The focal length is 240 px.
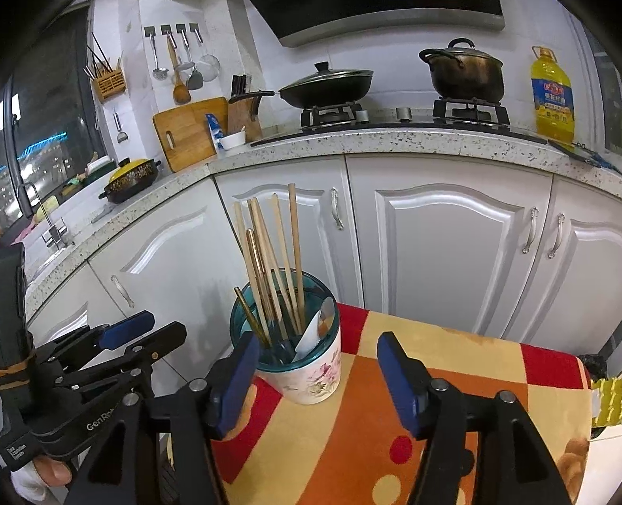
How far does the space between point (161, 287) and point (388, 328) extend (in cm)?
61.0

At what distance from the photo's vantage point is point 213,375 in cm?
8.3

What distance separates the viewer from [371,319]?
0.376 meters

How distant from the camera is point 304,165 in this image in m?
0.548

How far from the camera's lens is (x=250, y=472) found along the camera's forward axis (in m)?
0.197

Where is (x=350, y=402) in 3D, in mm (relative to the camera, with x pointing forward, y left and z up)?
(264, -51, -190)

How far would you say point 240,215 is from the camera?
272 millimetres

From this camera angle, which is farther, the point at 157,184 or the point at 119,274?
the point at 157,184

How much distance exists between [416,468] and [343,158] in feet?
1.795

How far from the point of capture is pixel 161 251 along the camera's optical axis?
599 mm

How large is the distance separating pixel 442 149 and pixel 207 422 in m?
0.466

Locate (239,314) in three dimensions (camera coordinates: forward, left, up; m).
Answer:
(0.266, 0.082, -0.071)

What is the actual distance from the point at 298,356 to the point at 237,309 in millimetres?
90

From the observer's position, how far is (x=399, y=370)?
0.086 meters

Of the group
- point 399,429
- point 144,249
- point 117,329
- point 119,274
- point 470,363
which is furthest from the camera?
point 144,249

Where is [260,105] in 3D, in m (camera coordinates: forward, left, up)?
(1.007, 0.241, 0.715)

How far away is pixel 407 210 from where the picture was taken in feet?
1.602

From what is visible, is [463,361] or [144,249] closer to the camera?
[463,361]

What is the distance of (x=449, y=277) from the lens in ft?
1.695

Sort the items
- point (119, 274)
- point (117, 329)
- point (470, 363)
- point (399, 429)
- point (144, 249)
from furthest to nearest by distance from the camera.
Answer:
point (144, 249) → point (119, 274) → point (470, 363) → point (399, 429) → point (117, 329)

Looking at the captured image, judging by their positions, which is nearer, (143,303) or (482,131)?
(482,131)

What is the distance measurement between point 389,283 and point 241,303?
18.21 inches

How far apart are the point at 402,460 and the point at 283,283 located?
0.259m
